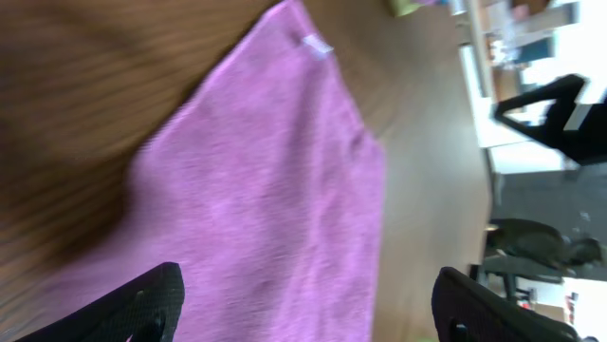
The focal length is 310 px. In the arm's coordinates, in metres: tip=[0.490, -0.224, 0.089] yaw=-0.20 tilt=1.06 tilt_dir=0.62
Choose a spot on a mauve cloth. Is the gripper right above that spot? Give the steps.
Mauve cloth: pixel (256, 176)
Going straight down, the gripper lands at: (159, 265)
Error right in the image ~ 0.054 m
Error up in the image ~ 0.054 m
Image right, in the arm's axes = (cos(yaw), sin(yaw)) = (cos(-0.20), sin(-0.20)) = (0.980, -0.199)
Image up, in the arm's axes = (-sin(yaw), cos(yaw)) = (0.199, 0.980)
Move = error right * image right + error up * image up = 0.054 * (0.980, -0.199) + 0.054 * (0.199, 0.980) = (0.064, 0.042) m
Goal = tip + move = (0.490, -0.224) + (0.064, 0.042) = (0.554, -0.182) m
Length of the move = sqrt(0.064**2 + 0.042**2) = 0.077 m
Lined up (within 0.02 m)? 0.077 >= 0.02, so no
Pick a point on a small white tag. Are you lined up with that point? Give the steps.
Small white tag: pixel (323, 48)
Going straight down, the gripper lands at: (159, 265)
Error right in the image ~ 0.107 m
Error up in the image ~ 0.171 m
Image right, in the arm's axes = (cos(yaw), sin(yaw)) = (cos(-0.20), sin(-0.20)) = (0.980, -0.199)
Image up, in the arm's axes = (-sin(yaw), cos(yaw)) = (0.199, 0.980)
Move = error right * image right + error up * image up = 0.107 * (0.980, -0.199) + 0.171 * (0.199, 0.980) = (0.139, 0.146) m
Goal = tip + move = (0.490, -0.224) + (0.139, 0.146) = (0.629, -0.078) m
Length of the move = sqrt(0.139**2 + 0.146**2) = 0.202 m
Lined up (within 0.02 m)? 0.202 >= 0.02, so no
